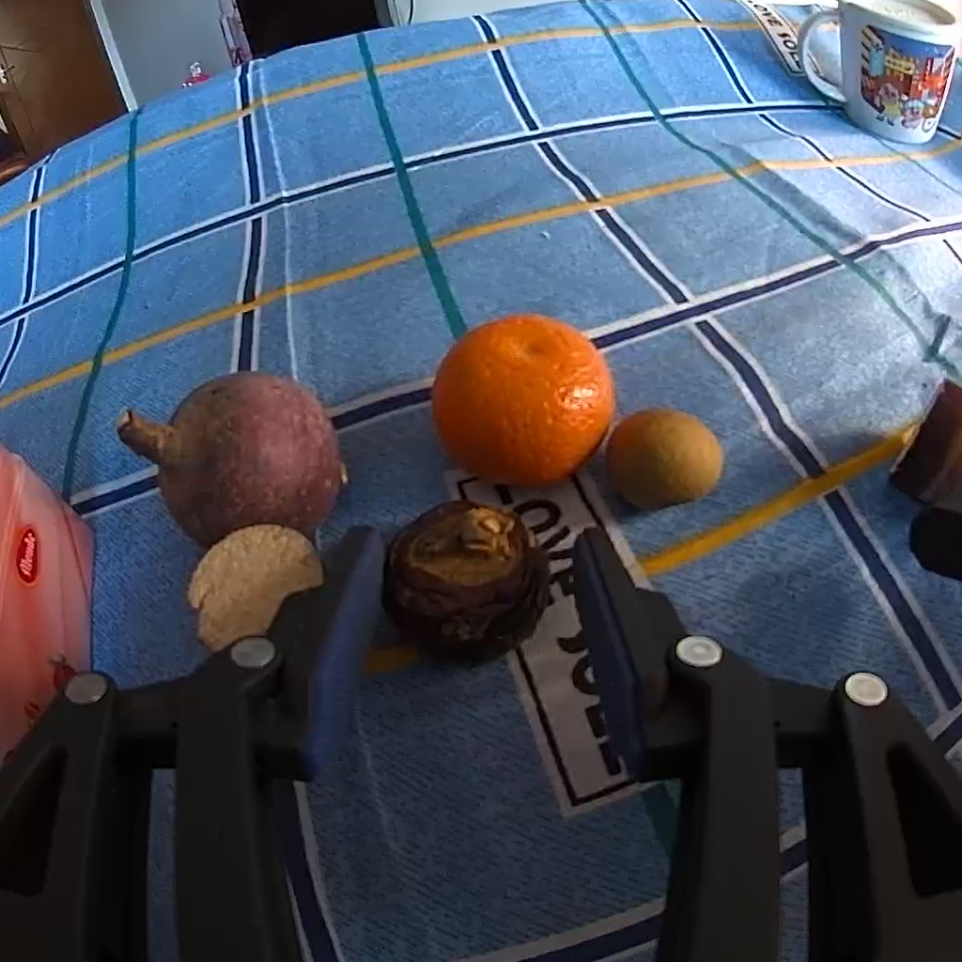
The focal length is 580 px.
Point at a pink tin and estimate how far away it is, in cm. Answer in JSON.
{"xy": [25, 602], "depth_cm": 10.9}
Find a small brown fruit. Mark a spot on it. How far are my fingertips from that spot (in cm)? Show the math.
Where the fingertips would meet: at (476, 548), depth ≈ 13.1 cm
Small brown fruit: at (664, 458), depth ≈ 13.1 cm
Ahead = object depth − fingertip depth = 13.1 − 13.1 = 0.0 cm
Right of the fingertips ≈ 4.4 cm
Down from the fingertips ≈ -2.1 cm
Distance = √(ahead² + right² + down²) = √(0.0² + 4.4² + (-2.1)²) = 4.9 cm
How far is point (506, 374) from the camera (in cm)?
13.6
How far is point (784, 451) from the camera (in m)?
0.147
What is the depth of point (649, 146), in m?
0.279
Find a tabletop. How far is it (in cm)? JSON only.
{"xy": [683, 208], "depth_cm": 23.4}
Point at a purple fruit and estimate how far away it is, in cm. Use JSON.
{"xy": [256, 457], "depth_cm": 12.2}
